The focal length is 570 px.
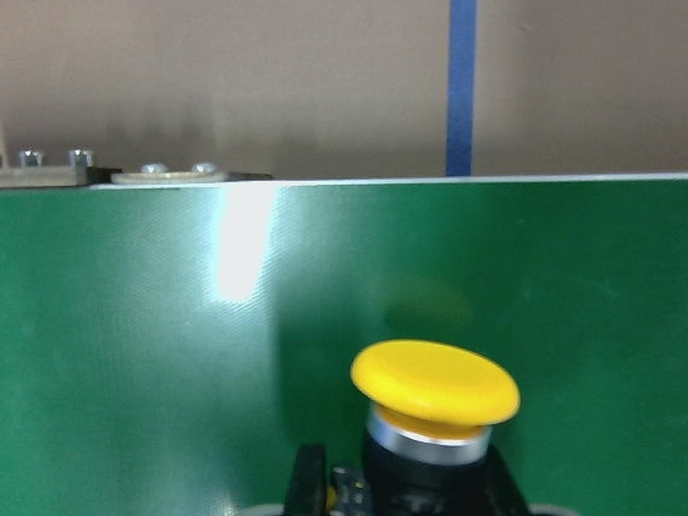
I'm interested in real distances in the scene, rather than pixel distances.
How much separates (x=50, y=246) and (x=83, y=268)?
0.037 feet

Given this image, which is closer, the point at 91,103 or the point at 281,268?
the point at 281,268

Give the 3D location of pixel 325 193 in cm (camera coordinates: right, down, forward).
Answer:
(-0.5, -1.8, 16.1)

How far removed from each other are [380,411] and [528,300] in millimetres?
60

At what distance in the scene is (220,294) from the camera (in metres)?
0.168

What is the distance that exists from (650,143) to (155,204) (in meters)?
0.183

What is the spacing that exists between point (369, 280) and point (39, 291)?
0.098 metres

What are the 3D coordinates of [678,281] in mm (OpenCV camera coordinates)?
(96, 7, 159)

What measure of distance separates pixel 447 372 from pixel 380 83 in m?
0.129

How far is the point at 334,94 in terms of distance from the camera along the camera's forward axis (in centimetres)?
22.3

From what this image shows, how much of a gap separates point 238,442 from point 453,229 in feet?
0.302

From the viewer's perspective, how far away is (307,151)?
0.742 ft

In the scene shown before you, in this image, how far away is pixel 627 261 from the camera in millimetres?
159

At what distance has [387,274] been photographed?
0.538 ft

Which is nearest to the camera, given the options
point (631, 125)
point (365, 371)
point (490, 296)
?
point (365, 371)

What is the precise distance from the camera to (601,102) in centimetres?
21.7

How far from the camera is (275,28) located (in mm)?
220

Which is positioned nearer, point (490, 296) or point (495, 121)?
point (490, 296)

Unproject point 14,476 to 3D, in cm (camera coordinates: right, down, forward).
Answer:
(-10.5, 6.9, 18.1)

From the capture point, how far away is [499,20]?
0.704 ft

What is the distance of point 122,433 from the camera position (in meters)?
0.177

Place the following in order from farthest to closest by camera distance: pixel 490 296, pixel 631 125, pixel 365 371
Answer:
pixel 631 125
pixel 490 296
pixel 365 371

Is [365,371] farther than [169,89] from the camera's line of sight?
No
